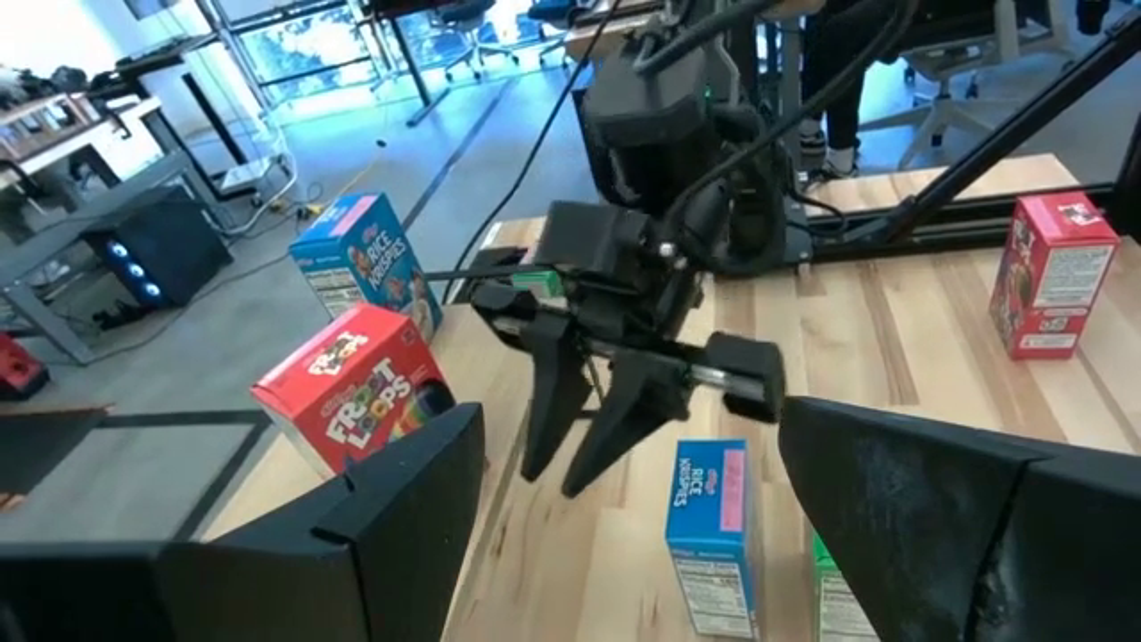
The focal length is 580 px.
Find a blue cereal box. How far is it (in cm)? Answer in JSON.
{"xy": [710, 502], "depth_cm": 34.2}
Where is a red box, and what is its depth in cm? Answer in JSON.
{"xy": [1063, 241], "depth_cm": 43.4}
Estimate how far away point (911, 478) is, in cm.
7.0
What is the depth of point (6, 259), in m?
3.08
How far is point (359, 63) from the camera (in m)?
4.70
